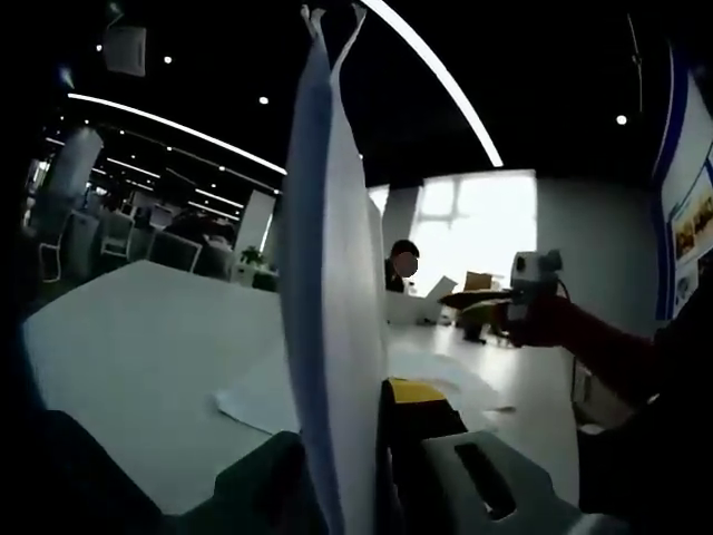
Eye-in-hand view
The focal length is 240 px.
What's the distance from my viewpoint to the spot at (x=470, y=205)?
109.2 in.

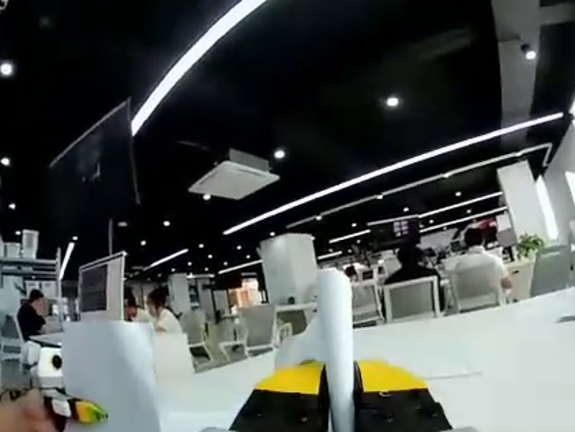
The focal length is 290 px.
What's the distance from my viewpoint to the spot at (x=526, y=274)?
83.4 in.

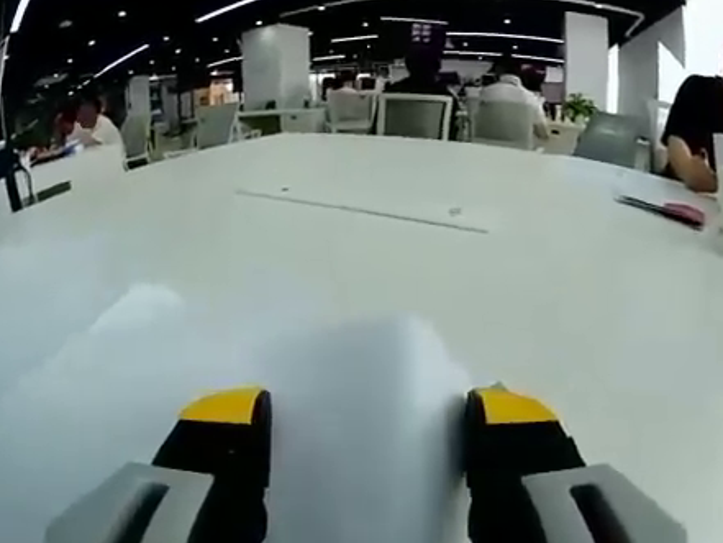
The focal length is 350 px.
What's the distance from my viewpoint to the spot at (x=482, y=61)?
190.3 in.

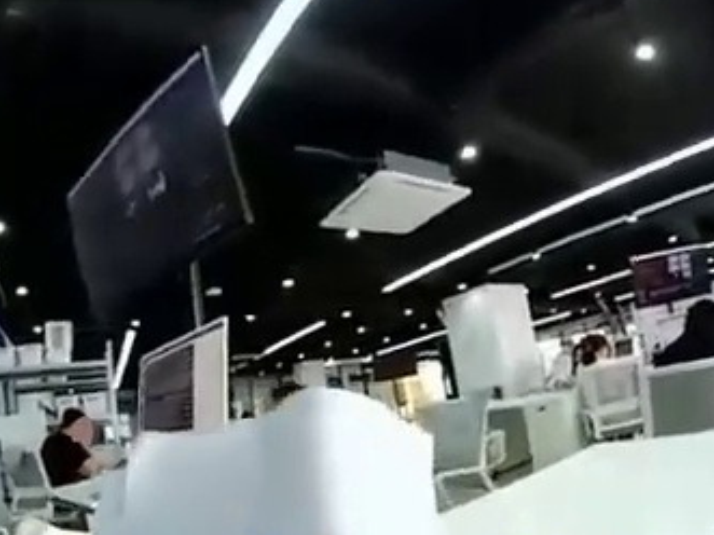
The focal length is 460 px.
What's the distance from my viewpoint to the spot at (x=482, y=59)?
104.8 in.

